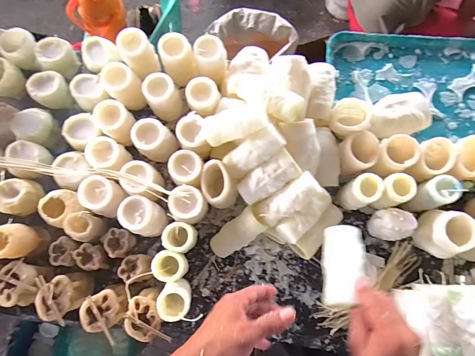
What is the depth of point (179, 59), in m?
0.58
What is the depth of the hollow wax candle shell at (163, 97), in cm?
60.8
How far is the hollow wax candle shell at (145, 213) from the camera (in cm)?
54.6
